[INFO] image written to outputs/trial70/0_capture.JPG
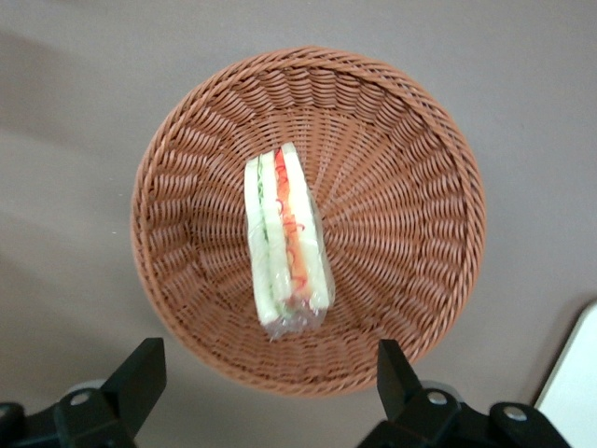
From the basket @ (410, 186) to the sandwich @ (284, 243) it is 14.7 cm.
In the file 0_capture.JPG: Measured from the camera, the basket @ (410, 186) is 33.3 cm away.
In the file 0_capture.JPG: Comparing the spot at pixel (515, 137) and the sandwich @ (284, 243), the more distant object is the spot at pixel (515, 137).
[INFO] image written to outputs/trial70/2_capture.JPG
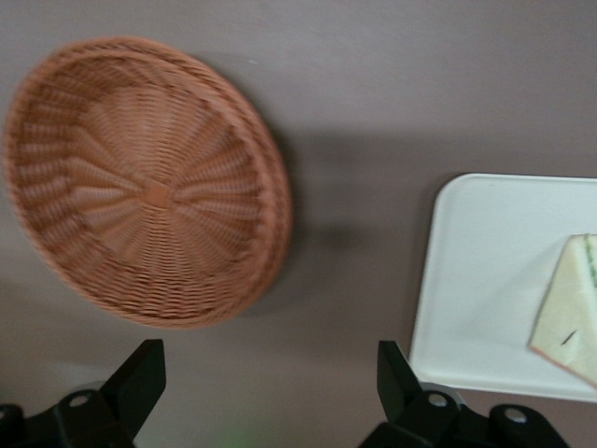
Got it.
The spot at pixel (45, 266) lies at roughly 46.4 cm from the camera.
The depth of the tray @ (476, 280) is 39.2 cm.
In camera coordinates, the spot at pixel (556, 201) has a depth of 35.0 cm.
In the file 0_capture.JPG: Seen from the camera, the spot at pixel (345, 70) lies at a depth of 27.4 cm.
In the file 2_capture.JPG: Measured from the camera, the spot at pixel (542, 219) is 35.8 cm away.
